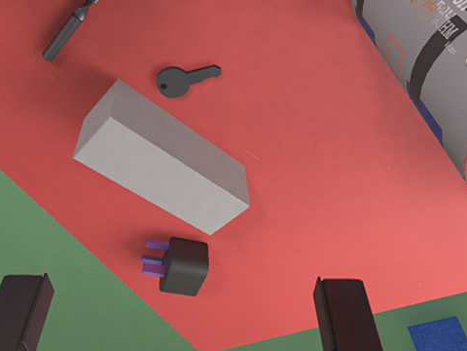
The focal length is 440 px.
the can at 453,78 lateral side relative to the gripper - Right.
lateral gap from the jaws to the drill bit at 66,30 - 6.7 cm left.
camera range to the block at 161,160 - 24.6 cm.
